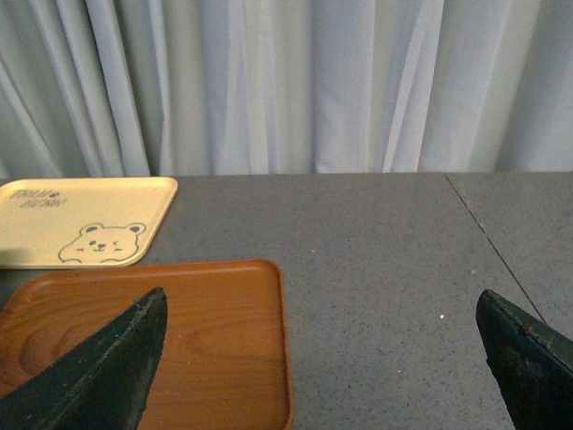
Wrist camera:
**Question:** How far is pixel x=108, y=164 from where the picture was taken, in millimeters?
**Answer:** 672 millimeters.

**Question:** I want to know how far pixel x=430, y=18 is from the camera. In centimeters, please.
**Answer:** 51.0 centimeters.

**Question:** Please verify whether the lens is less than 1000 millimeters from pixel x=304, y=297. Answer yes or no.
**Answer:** Yes.

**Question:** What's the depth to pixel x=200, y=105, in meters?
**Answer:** 0.631 meters.

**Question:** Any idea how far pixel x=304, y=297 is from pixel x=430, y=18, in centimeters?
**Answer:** 41.5 centimeters.

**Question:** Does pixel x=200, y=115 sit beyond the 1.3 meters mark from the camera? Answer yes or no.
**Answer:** No.

